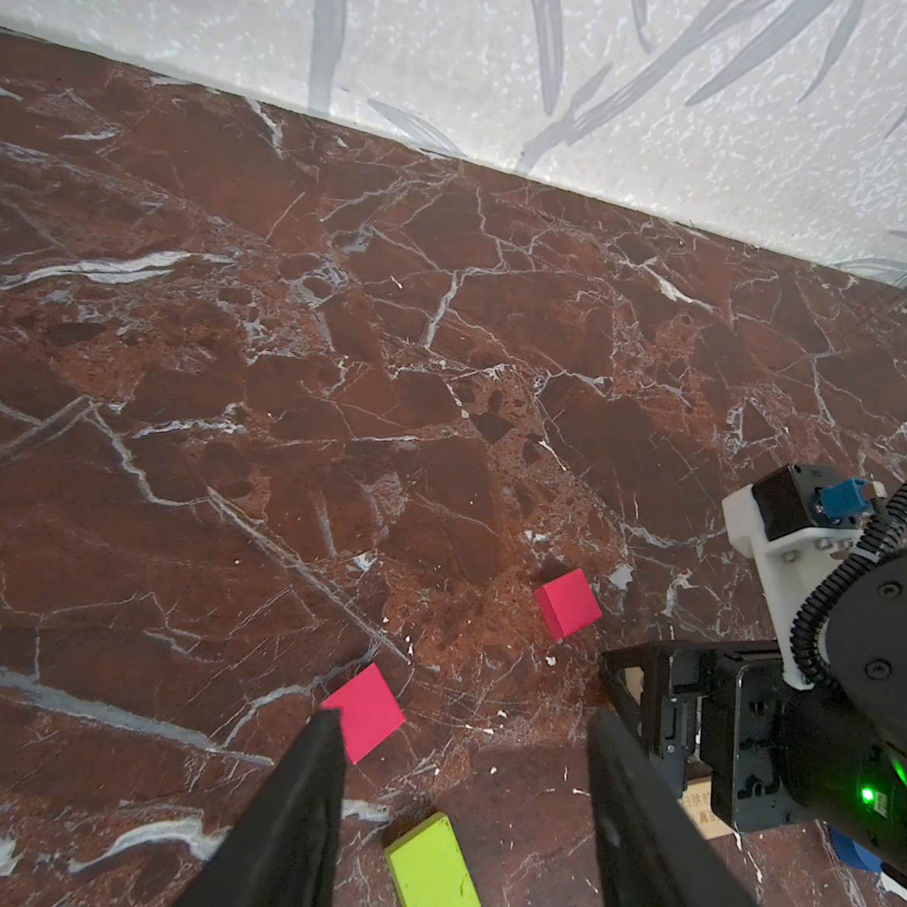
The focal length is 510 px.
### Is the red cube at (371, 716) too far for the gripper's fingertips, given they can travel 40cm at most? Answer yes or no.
No.

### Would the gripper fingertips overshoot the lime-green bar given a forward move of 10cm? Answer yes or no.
Yes.

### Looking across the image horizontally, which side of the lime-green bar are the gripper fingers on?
right

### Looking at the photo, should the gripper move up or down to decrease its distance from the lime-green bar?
down

